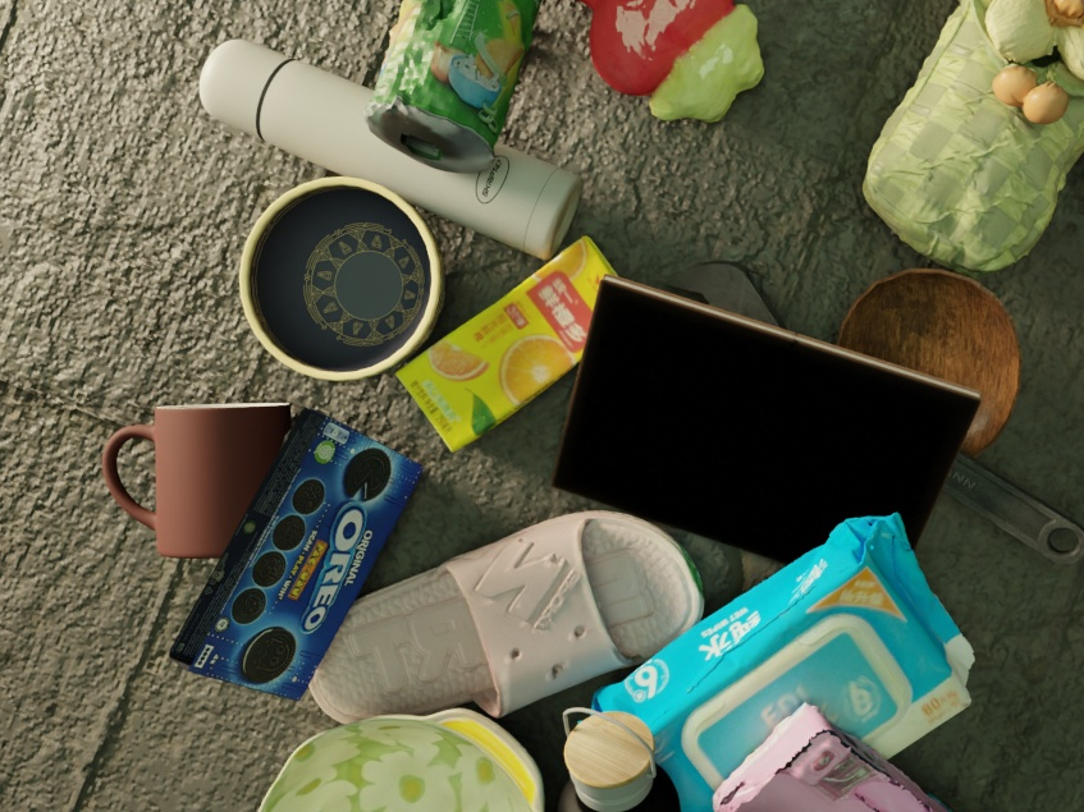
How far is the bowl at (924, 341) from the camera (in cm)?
66.1
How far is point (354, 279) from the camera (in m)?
0.64
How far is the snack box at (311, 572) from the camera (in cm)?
65.2
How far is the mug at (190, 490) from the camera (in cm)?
67.2
